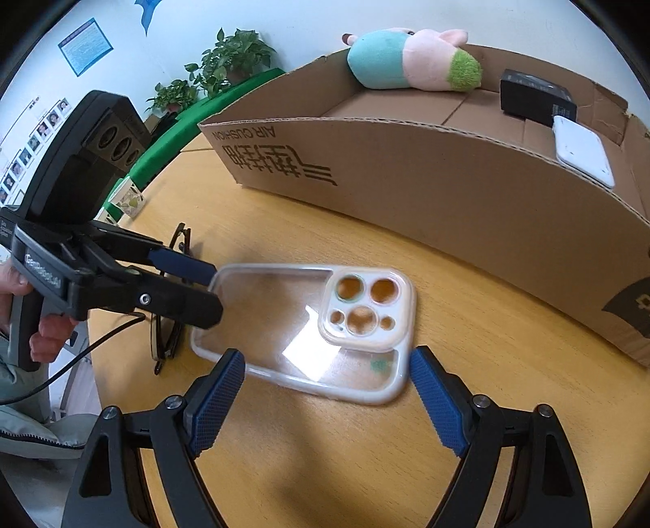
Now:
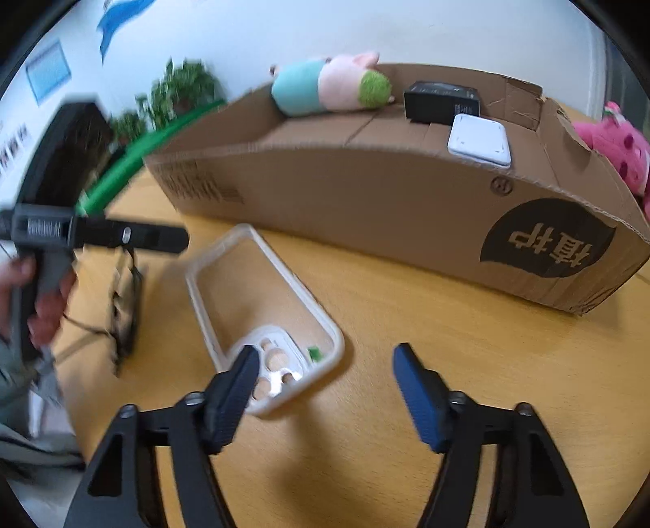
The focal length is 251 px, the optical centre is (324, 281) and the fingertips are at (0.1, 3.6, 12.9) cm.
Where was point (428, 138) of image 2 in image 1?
[528, 136]
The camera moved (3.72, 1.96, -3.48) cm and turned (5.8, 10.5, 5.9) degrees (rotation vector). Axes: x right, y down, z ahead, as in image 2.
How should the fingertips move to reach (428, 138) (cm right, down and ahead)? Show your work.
Match in image 1: (528, 136)
Lens distortion: too large to triangulate
Depth by eye: about 24.7 cm
Right of the camera: about 12.5 cm
Down from the camera: about -17.2 cm
Offset = (right, down, depth) - fingertips = (12.5, -17.2, 24.7) - (0.1, 3.6, 12.9) = (12.4, -20.8, 11.8) cm
Between the fingers? no
